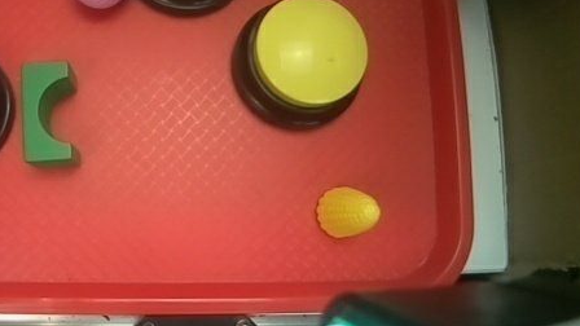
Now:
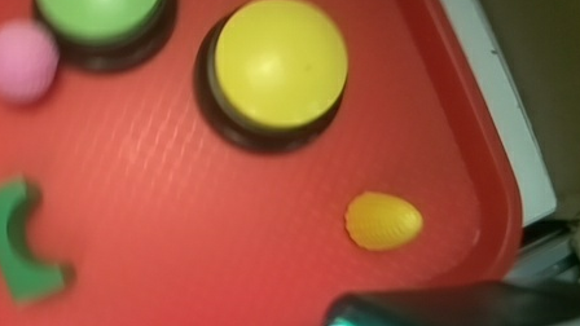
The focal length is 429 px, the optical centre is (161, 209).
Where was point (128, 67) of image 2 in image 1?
[185, 14]
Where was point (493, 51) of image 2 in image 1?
[496, 117]
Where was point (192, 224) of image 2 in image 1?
[190, 160]
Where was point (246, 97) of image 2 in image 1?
[273, 68]
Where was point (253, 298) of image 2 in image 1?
[218, 239]
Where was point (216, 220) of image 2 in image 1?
[212, 164]
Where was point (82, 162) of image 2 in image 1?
[119, 76]
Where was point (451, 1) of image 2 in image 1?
[473, 64]
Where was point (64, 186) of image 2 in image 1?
[96, 90]
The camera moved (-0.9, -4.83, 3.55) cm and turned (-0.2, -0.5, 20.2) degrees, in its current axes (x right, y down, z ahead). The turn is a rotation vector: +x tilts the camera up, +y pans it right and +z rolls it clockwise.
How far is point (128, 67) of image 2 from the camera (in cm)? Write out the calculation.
Same point in image 1: (185, 14)
Lens distortion: small
With the camera's turn undone = (185, 14) rotated by (0.2, 0.5, -20.2) degrees = (120, 15)
Parallax in y = 15 - 67 = -52 px
Pixels from centre = 15 - 209 = -194 px
Depth = (focal length * move down - pixels from centre * move ahead) / parallax = (429 * (-4.83) - (-194) * 3.55) / (-52) = (-2072.07 - (-688.7)) / (-52) = -1383.37 / (-52) = 26.6 cm
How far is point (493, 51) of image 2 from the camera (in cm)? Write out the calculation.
Same point in image 1: (496, 117)
Lens distortion: too large to triangulate
Depth ~ 27.9 cm
